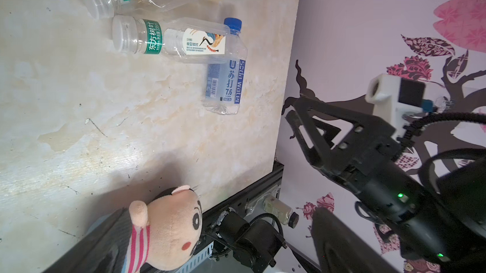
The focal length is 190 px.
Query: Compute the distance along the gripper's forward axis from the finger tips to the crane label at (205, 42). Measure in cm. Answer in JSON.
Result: {"value_cm": 22.9}
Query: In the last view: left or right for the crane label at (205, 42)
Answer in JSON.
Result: {"value": "left"}
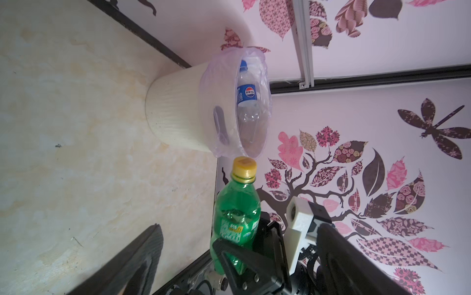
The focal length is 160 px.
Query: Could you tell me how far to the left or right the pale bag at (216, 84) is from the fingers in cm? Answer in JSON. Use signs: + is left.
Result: {"left_cm": 4.0}
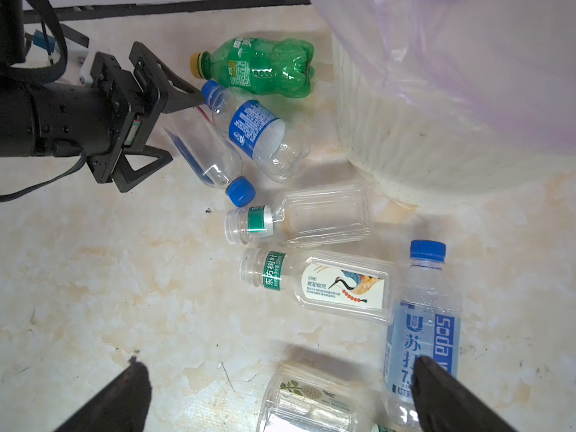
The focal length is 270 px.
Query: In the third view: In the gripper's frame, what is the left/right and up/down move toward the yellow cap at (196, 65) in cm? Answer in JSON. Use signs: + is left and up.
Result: {"left_cm": 10.5, "up_cm": 9.6}
